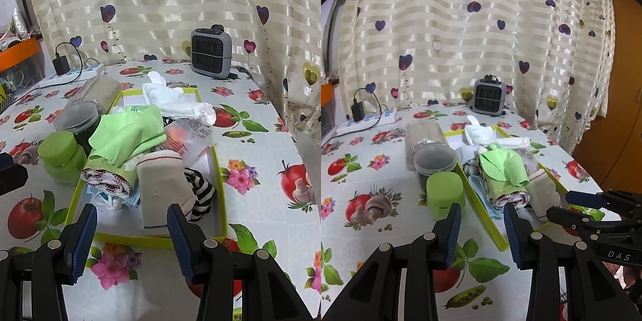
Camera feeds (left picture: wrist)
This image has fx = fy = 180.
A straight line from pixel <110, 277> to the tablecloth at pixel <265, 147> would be 27.4cm long.
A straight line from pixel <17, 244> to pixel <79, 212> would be 10.6cm long.
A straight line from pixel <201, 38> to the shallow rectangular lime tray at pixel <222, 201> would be 42.2cm long.
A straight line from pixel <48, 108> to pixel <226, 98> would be 43.8cm long.
